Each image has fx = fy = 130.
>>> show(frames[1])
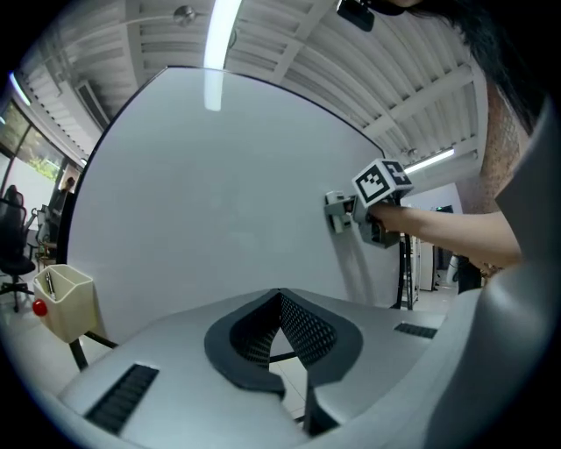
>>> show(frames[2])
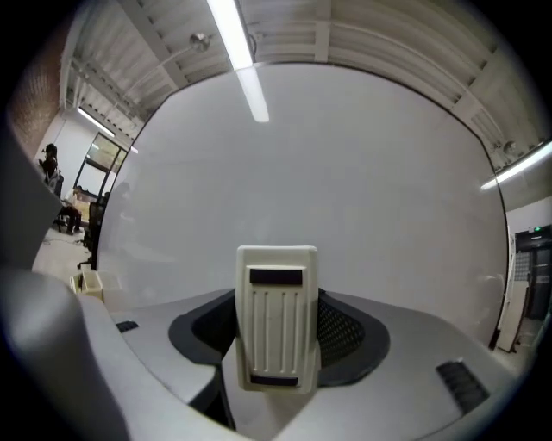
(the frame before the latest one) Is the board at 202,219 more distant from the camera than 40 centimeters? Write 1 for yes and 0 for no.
0

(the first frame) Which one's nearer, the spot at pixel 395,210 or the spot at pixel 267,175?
spot at pixel 395,210

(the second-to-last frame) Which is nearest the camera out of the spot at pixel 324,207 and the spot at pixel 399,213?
spot at pixel 399,213

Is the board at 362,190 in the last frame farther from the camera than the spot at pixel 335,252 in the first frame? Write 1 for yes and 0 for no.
0

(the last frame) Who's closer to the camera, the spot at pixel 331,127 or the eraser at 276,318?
eraser at 276,318

